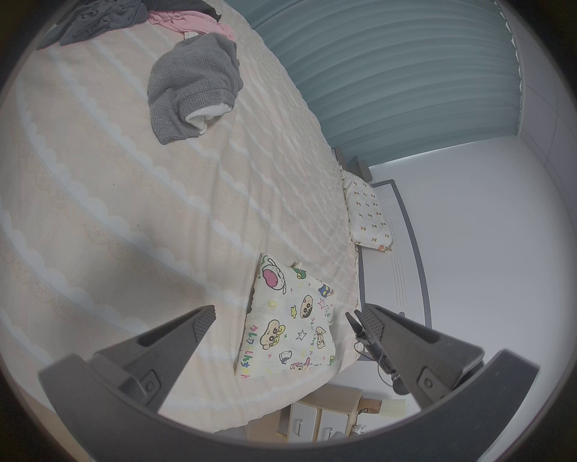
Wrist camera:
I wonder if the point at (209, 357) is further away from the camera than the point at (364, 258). no
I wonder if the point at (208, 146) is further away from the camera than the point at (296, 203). no
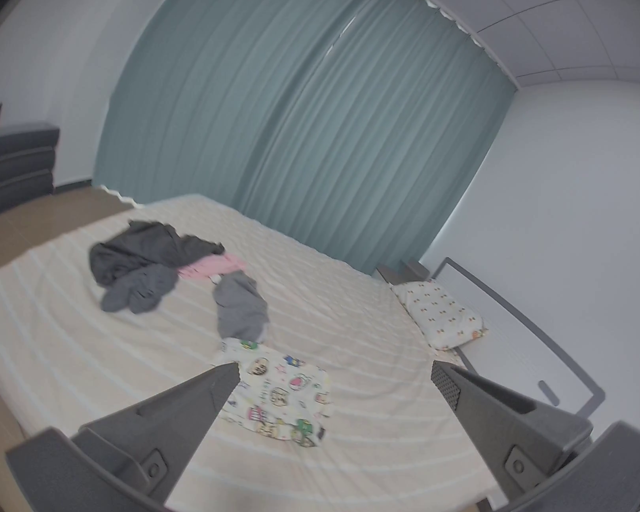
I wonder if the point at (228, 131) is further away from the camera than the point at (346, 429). yes
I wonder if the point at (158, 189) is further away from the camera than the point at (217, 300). yes
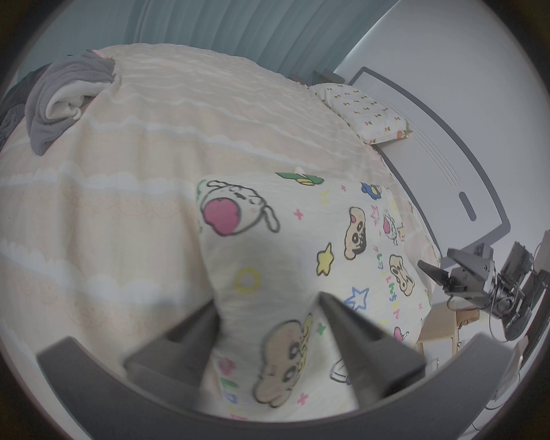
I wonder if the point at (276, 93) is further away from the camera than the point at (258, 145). yes
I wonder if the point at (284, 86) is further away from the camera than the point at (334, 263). yes
